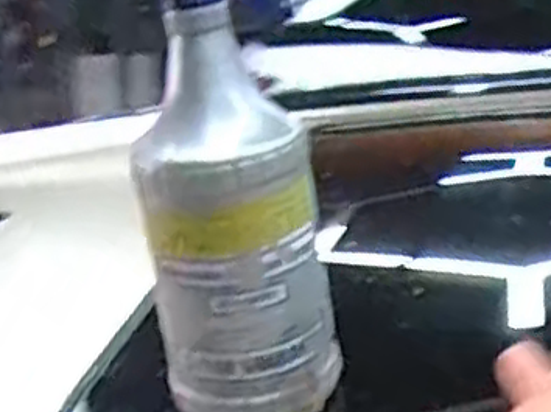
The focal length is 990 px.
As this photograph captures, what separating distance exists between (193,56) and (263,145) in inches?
2.21

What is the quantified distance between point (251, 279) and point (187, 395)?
8.4 centimetres

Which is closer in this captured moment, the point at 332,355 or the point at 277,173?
the point at 277,173

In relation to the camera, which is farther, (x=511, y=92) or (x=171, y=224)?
(x=511, y=92)

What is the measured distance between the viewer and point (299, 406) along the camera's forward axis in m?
0.53

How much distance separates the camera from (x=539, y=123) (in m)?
1.51

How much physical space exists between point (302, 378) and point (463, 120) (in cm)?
99.0

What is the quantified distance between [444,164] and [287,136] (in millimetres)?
995

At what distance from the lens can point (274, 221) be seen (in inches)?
19.21

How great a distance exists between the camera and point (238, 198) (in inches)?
18.68

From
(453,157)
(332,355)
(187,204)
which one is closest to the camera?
(187,204)

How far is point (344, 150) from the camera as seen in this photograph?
1.40 m

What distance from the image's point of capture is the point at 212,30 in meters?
0.48

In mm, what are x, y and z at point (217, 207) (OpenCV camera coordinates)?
(-28, 1, 473)

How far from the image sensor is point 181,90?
488 millimetres

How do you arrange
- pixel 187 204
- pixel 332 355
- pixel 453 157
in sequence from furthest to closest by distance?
1. pixel 453 157
2. pixel 332 355
3. pixel 187 204

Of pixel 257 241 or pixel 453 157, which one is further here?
pixel 453 157

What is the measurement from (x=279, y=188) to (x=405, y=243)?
3.243 feet

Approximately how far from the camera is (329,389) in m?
0.53

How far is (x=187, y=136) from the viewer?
19.27 inches

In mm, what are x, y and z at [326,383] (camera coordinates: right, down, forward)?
(27, 94, 529)

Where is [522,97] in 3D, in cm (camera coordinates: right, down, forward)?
(36.6, -16.2, 147.5)

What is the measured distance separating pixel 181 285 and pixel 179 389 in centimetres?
6.6
